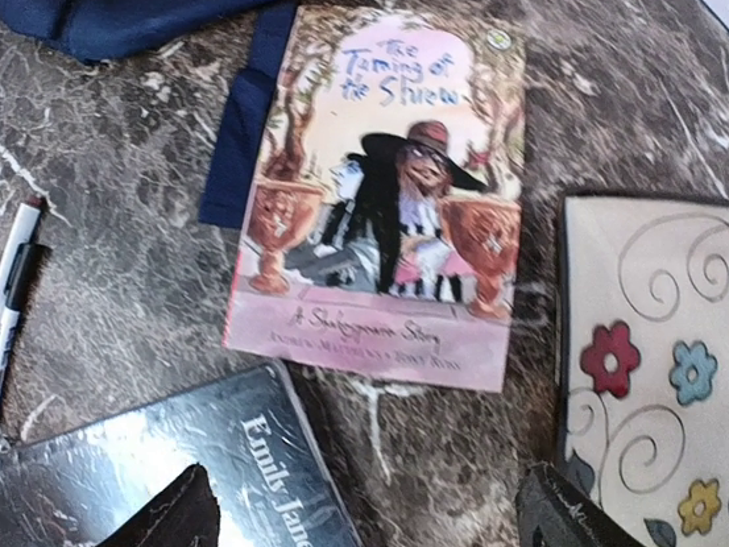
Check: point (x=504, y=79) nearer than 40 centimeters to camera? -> yes
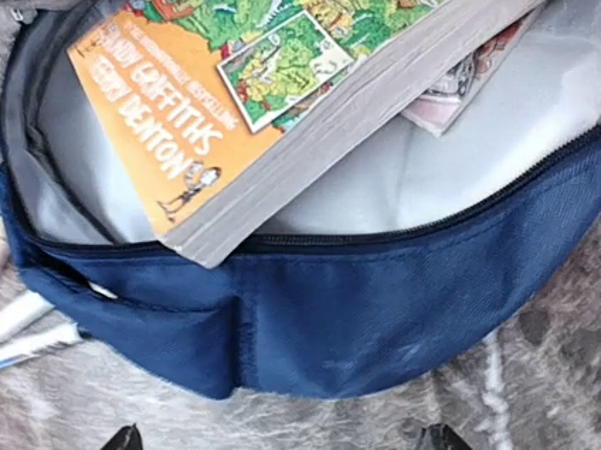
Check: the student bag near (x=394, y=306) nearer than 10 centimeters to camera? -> no
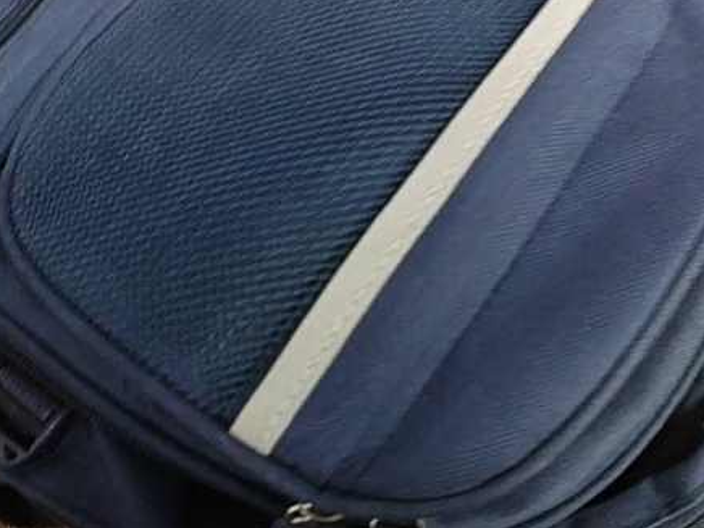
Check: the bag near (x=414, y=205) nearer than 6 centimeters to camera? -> no
